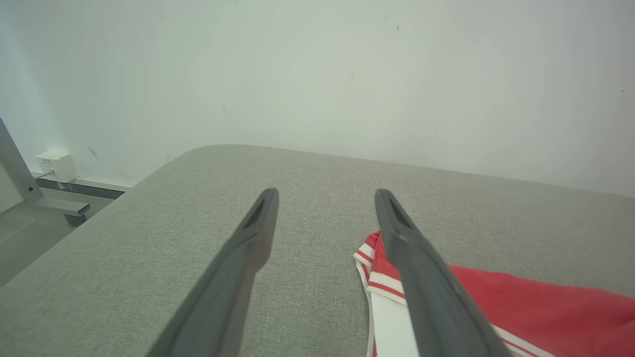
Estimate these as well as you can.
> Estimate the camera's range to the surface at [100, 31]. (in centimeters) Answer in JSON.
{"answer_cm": 58.3}
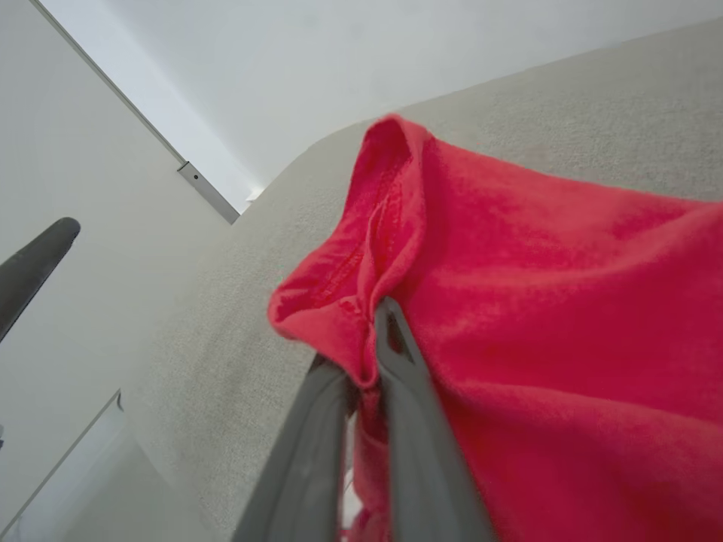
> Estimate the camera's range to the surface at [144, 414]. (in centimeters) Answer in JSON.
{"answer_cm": 33.0}
